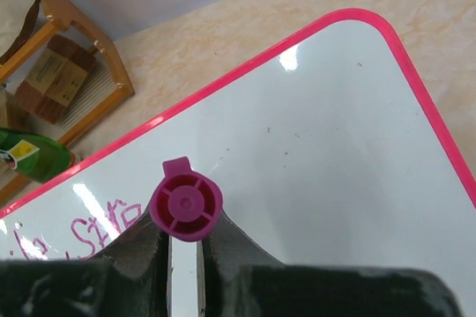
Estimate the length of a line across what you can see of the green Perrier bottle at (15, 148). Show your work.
Physical size ≈ 4.9 cm
Opposite edges: (8, 163), (23, 132)
Size in the image = √((23 − 8)² + (163 − 132)²) = 34 px
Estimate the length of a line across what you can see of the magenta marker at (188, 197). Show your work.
Physical size ≈ 1.6 cm
Opposite edges: (175, 236), (197, 173)
Size in the image = √((197 − 175)² + (236 − 173)²) = 67 px
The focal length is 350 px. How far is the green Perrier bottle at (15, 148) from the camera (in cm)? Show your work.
Depth = focal length × physical size / size in the image = 350 × 4.9 / 34 = 50.4 cm
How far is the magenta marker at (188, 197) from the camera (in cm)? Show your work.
Depth = focal length × physical size / size in the image = 350 × 1.6 / 67 = 8.4 cm
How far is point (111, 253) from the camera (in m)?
0.081
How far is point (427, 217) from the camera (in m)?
0.182
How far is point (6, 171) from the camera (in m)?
0.659
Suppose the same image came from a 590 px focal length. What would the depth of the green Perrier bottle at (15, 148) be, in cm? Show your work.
Depth = focal length × physical size / size in the image = 590 × 4.9 / 34 = 85.0 cm
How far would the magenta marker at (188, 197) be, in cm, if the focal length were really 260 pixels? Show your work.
Depth = focal length × physical size / size in the image = 260 × 1.6 / 67 = 6.2 cm
